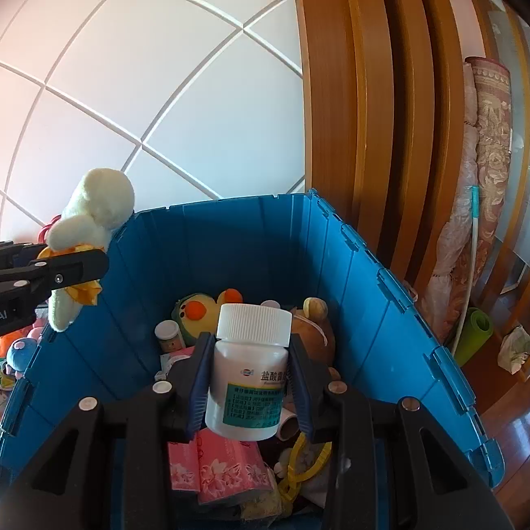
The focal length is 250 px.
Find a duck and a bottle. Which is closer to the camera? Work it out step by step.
Duck: at (198, 312), depth ≈ 53.6 cm
Bottle: at (249, 367), depth ≈ 9.6 cm
Comparison: 9.6 < 53.6
Answer: bottle
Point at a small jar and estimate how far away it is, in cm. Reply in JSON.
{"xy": [170, 334], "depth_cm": 47.7}
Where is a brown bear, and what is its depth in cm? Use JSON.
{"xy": [312, 330], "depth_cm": 36.0}
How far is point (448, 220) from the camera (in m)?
0.604
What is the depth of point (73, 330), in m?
0.248
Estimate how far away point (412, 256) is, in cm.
69.5
